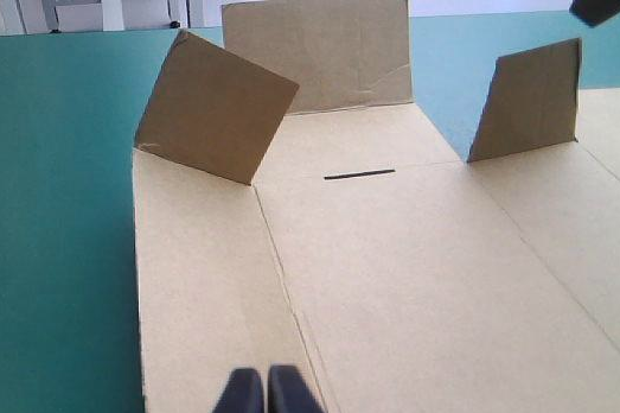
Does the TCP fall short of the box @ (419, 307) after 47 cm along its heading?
No

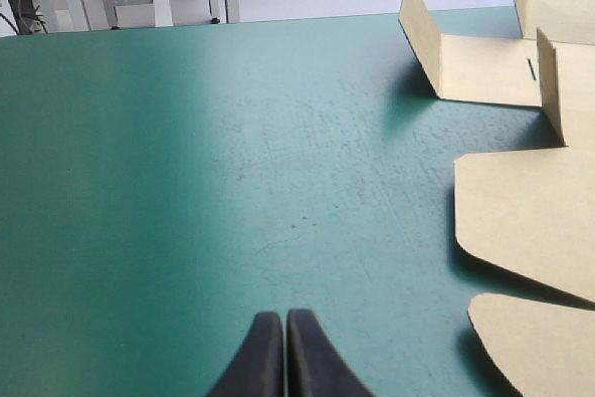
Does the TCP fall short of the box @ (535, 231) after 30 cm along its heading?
No

